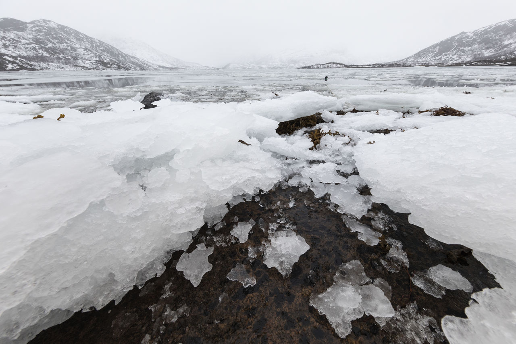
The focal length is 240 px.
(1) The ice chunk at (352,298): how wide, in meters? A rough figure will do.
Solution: Around 0.24 m
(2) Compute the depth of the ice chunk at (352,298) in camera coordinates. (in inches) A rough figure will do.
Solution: Around 32 in
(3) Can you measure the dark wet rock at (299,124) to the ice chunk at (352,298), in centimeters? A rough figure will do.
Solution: Around 146 cm
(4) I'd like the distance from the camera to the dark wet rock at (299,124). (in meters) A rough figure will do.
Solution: Around 2.00 m
